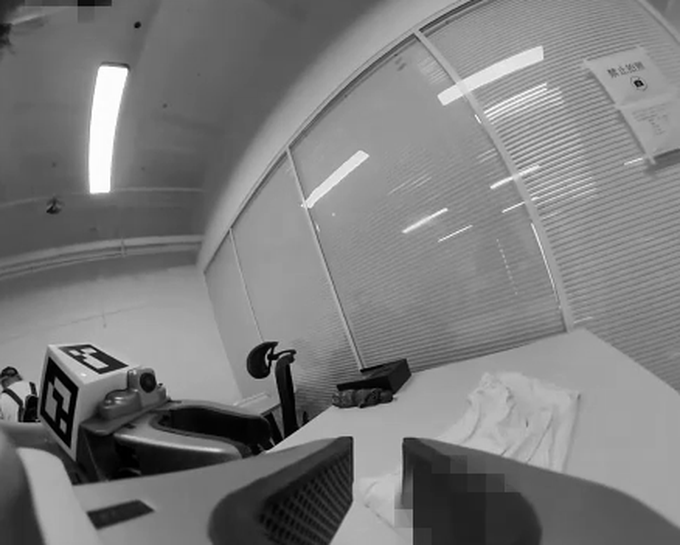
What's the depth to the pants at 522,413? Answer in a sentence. The camera is separated from the pants at 522,413 by 29.6 centimeters.
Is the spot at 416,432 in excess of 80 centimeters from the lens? Nope
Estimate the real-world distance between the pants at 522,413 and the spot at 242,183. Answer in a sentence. The real-world distance between the pants at 522,413 and the spot at 242,183 is approximately 245.7 centimeters.
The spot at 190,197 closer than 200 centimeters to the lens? Nope
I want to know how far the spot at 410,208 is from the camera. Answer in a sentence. Relative to the camera, the spot at 410,208 sits at a depth of 106.9 centimeters.
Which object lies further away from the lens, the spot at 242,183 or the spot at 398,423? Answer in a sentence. Given the spot at 242,183 and the spot at 398,423, the farther one from the lens is the spot at 242,183.
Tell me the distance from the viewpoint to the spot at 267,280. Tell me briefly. The spot at 267,280 sits 190.1 centimeters from the camera.
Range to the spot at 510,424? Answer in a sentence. The camera sees the spot at 510,424 at a depth of 28.4 centimeters.
